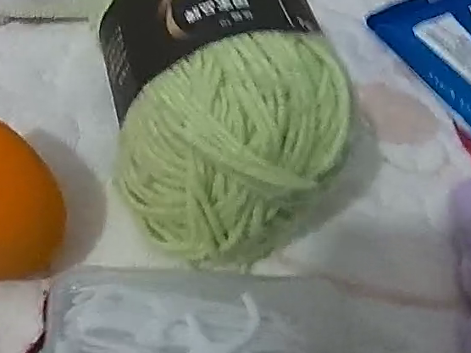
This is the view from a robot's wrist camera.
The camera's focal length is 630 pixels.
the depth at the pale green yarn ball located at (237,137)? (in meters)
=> 0.156 m
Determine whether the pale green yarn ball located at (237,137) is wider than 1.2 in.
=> yep
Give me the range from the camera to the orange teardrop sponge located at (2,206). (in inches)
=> 6.7 in
